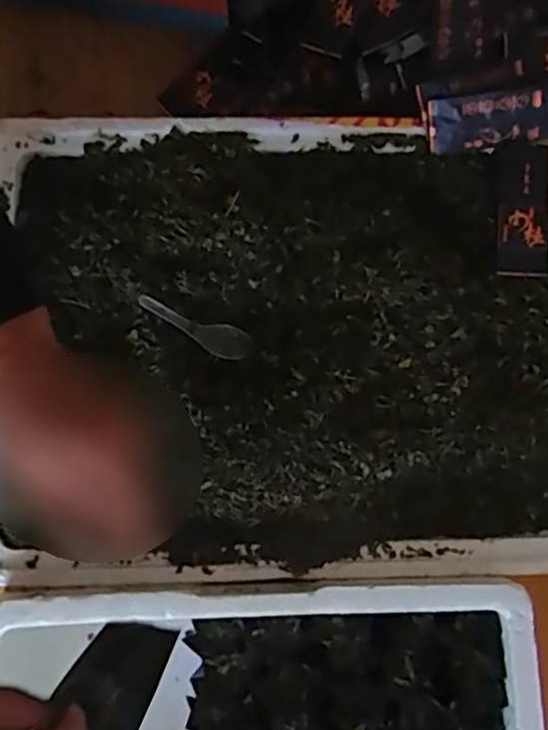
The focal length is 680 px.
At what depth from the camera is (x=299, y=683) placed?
1.881 feet

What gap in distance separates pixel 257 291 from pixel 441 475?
249 millimetres

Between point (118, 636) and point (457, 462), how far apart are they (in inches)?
13.21

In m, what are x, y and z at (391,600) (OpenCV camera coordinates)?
(0.098, 0.196, 0.562)

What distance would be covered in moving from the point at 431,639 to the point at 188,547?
0.225 metres

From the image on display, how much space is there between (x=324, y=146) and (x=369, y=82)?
0.278 feet

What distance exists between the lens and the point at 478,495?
0.635 m

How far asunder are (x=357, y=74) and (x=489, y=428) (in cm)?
38.4

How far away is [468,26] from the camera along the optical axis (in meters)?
0.671

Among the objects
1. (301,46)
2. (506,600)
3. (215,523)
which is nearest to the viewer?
(506,600)

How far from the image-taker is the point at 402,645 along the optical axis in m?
0.578

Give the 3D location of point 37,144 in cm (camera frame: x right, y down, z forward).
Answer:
(-23.4, -21.8, 67.0)

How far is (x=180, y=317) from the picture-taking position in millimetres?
644

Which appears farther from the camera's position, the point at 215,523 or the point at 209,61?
the point at 209,61

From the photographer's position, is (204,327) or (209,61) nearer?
(204,327)

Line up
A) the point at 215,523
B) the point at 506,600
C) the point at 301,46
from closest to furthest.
the point at 506,600
the point at 215,523
the point at 301,46

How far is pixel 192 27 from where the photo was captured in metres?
0.714

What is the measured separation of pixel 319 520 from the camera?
2.005 feet

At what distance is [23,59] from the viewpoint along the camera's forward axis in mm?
707

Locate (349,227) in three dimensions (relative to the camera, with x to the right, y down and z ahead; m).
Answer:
(0.072, -0.131, 0.638)

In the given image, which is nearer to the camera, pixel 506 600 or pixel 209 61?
pixel 506 600

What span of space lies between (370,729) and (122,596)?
23.5 centimetres

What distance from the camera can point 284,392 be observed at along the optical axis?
1.979ft
